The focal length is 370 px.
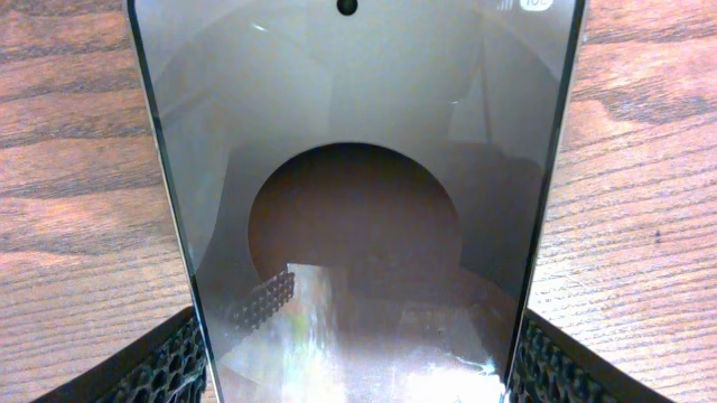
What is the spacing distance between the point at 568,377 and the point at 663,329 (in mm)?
82

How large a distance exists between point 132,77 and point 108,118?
1.4 cm

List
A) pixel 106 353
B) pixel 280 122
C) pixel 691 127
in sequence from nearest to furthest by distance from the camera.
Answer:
pixel 280 122
pixel 691 127
pixel 106 353

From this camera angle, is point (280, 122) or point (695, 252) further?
point (695, 252)

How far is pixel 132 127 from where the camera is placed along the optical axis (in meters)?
0.104

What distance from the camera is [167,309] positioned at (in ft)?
0.397

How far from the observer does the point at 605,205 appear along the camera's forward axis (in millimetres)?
111

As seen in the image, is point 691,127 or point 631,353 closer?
point 691,127

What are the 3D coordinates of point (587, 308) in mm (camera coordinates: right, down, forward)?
(76, 36, 121)

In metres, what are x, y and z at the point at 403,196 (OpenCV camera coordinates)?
(0.010, -0.001, 0.088)

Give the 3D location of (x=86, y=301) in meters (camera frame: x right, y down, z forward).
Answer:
(-0.092, 0.033, 0.120)

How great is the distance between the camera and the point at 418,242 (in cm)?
9.0

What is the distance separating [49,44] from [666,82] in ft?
0.556

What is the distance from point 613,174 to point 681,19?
4.3 cm

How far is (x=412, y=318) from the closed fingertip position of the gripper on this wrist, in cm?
1.5

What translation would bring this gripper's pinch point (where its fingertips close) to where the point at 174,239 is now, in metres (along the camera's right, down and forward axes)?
(-0.058, -0.022, 0.019)

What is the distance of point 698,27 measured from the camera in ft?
0.315

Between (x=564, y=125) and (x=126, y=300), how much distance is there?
14.8cm

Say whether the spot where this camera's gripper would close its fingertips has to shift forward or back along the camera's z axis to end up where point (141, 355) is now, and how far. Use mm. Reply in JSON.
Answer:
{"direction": "back", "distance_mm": 26}

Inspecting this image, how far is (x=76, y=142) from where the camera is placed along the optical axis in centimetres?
10.5

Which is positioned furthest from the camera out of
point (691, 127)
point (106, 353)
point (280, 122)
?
point (106, 353)

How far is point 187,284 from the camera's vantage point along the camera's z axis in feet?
0.388

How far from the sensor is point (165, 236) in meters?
0.114

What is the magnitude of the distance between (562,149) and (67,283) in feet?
0.530

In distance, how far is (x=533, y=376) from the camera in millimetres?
85

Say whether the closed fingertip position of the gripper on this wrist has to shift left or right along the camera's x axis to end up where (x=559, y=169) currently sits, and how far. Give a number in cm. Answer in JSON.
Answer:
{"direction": "right", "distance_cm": 6.0}
